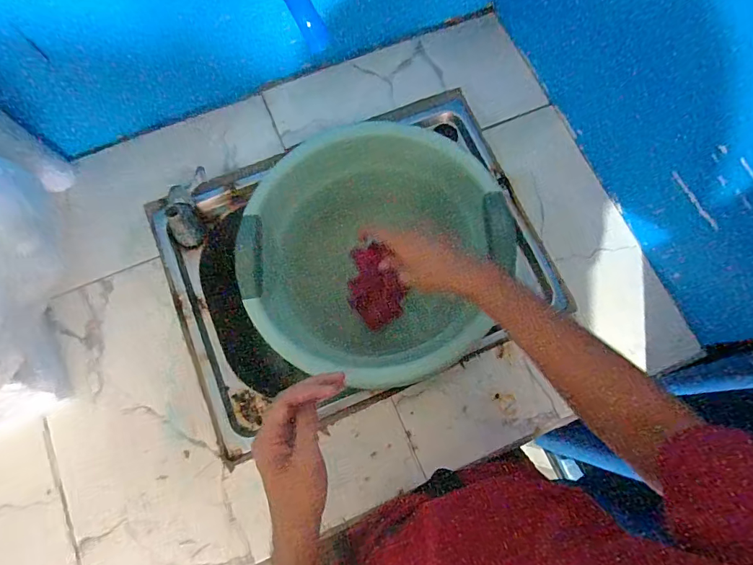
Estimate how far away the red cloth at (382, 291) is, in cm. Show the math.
Endpoints: (378, 241), (378, 330)
Actual size ~ 12.1 cm
Apparent size = 330 - 241 = 89 px
Focal length ~ 430 px
Depth = focal length * actual size / apparent size = 430 * 12.1 / 89 = 58.5 cm
